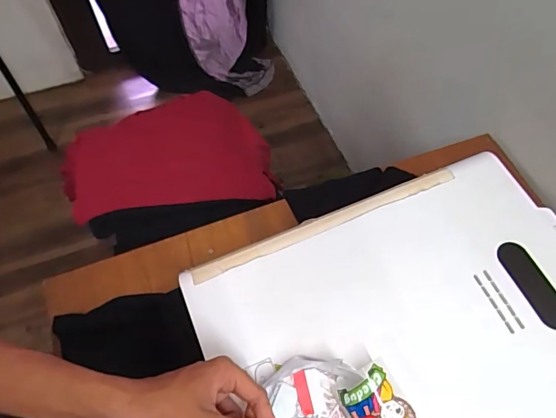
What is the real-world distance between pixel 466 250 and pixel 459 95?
3.838ft

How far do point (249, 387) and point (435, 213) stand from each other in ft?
1.206

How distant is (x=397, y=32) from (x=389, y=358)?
1377 mm

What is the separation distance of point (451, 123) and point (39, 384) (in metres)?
1.631

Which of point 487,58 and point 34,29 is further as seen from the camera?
point 34,29

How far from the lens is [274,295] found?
1.857 ft

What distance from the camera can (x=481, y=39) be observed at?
1.414 metres

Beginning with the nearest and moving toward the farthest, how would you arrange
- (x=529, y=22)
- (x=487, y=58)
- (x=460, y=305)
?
1. (x=460, y=305)
2. (x=529, y=22)
3. (x=487, y=58)

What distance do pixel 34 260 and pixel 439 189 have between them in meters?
1.474

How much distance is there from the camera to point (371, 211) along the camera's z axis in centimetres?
61.6

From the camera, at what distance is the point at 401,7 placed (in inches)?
59.93

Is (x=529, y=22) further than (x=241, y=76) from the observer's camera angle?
No

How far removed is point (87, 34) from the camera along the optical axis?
1.812 m

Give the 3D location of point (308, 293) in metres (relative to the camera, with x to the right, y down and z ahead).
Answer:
(0.041, 0.111, 0.569)

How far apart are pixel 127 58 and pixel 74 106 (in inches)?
13.07

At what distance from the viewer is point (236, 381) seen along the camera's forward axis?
393 millimetres

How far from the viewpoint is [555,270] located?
573 mm

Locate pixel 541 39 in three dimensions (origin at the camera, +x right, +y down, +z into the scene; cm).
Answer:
(83.0, -53.4, 134.9)

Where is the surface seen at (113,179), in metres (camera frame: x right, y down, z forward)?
(-0.446, -0.081, 1.171)

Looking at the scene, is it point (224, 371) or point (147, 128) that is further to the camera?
point (147, 128)

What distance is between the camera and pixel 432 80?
1594 millimetres

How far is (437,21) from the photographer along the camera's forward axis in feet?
4.807

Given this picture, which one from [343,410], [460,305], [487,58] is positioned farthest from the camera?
[487,58]
